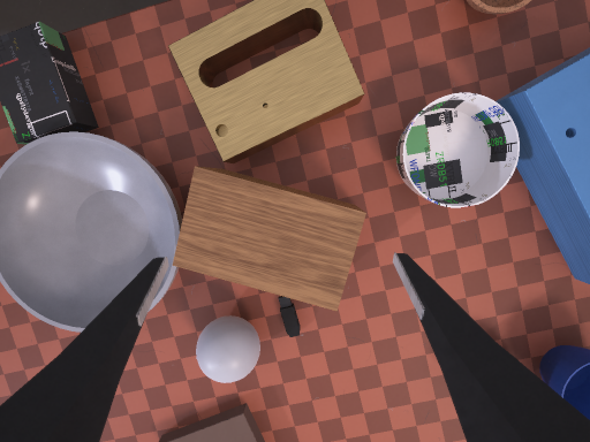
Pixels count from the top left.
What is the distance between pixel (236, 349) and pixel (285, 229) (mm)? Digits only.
115

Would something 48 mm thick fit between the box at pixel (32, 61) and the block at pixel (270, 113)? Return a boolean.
true

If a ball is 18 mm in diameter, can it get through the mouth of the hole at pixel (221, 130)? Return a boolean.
false

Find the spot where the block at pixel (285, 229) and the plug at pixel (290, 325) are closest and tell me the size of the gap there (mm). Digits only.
22

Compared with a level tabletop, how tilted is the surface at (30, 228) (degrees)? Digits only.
40

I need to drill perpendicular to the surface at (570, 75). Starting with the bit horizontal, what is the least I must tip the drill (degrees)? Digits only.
90

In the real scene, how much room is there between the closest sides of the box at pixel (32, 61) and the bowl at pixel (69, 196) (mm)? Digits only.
10

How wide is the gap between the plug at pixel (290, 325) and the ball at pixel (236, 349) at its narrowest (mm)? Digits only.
26

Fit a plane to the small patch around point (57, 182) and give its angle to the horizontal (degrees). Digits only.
33

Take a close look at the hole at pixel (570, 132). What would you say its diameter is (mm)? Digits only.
7

